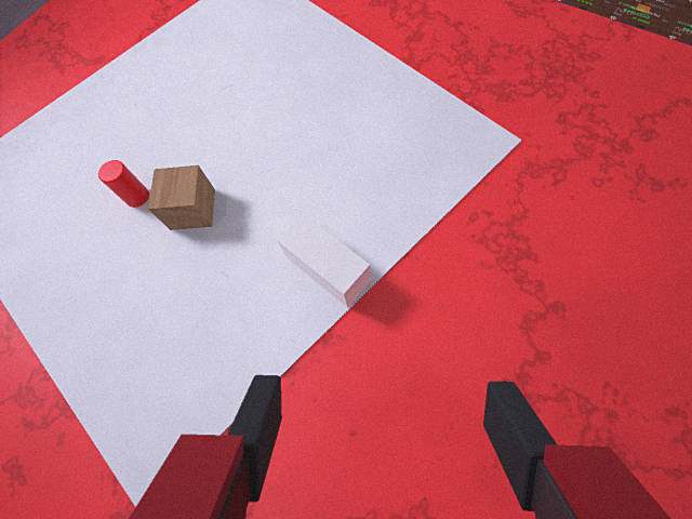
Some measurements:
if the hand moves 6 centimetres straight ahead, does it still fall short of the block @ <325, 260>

yes

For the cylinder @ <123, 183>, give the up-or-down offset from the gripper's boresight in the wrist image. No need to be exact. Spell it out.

up: six centimetres

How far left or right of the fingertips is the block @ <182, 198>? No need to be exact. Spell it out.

left: thirteen centimetres

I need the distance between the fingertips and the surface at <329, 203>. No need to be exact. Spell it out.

twenty-one centimetres

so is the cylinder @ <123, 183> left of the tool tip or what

yes

